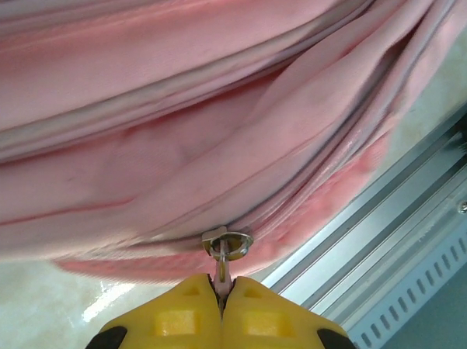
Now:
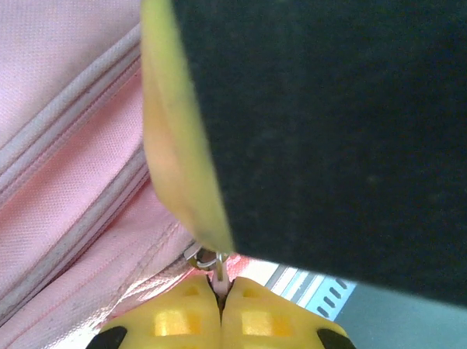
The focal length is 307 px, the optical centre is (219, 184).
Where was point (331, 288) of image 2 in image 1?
[443, 255]
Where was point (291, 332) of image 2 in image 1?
on the gripper
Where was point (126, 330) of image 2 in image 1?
on the gripper
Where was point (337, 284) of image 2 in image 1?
[450, 253]
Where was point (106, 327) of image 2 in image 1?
on the gripper
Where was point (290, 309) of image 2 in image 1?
on the gripper
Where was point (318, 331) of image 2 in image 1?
on the gripper
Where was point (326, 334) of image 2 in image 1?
on the gripper
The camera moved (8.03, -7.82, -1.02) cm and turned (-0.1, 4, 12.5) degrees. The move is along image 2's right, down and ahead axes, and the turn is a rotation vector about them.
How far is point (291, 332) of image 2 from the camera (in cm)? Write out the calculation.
Match in image 1: it moves with the camera, so can't triangulate
Depth ≈ 6.5 cm
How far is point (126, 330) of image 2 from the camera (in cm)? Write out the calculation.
Match in image 1: it moves with the camera, so can't triangulate
Depth ≈ 6.3 cm
